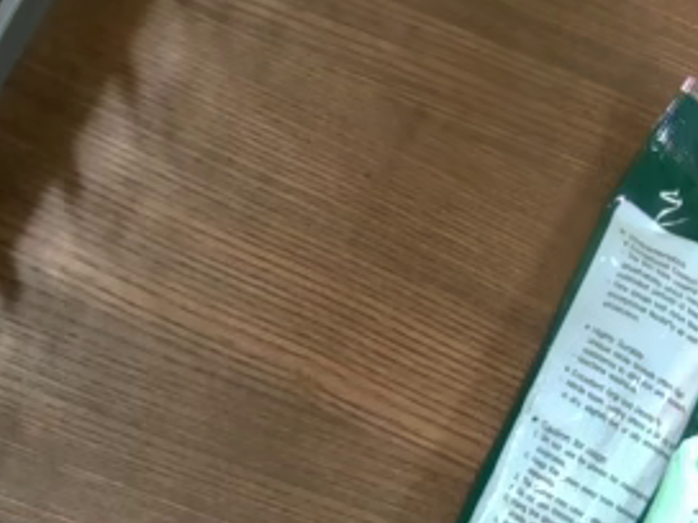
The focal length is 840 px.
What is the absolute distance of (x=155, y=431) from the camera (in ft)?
0.83

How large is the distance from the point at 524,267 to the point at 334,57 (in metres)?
0.09

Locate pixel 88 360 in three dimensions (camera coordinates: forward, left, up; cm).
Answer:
(25.5, 7.8, -3.0)

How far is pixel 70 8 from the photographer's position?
274mm

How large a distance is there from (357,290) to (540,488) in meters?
0.08

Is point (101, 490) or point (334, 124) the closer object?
point (101, 490)

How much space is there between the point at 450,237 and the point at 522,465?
7.6 centimetres

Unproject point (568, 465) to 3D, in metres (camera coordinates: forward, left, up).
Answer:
(0.246, -0.067, -0.062)

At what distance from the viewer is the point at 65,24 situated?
0.894 feet

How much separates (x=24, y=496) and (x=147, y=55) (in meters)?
0.14

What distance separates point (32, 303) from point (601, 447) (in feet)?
0.58

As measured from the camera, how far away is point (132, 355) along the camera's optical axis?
10.07 inches

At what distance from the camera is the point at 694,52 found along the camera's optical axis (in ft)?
0.95

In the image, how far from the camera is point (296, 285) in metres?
0.26

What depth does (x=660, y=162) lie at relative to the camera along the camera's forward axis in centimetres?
27.1

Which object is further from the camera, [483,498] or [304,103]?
[304,103]

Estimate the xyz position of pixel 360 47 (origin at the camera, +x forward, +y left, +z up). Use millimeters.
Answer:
(280, -4, 70)

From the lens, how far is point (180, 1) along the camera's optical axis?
27.7cm

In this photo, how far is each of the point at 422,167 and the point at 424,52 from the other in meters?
0.04

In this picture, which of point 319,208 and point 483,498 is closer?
point 483,498

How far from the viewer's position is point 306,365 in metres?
0.26
